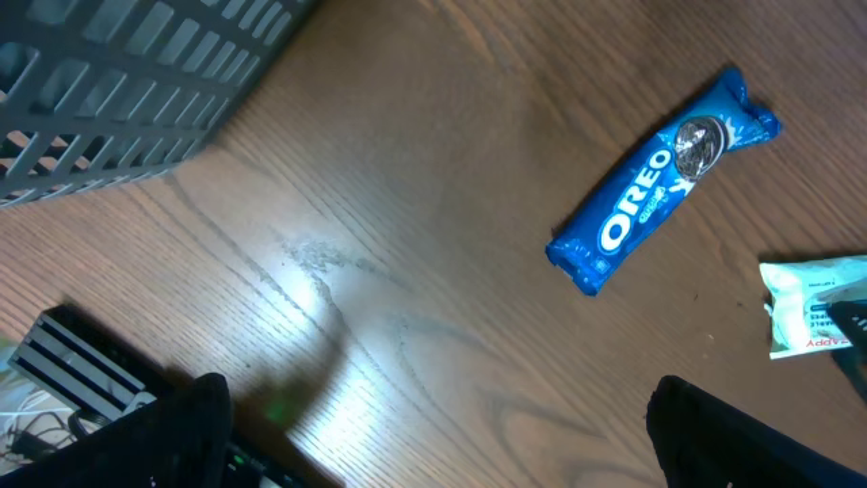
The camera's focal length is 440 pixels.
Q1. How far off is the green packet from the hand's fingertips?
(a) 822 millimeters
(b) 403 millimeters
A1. b

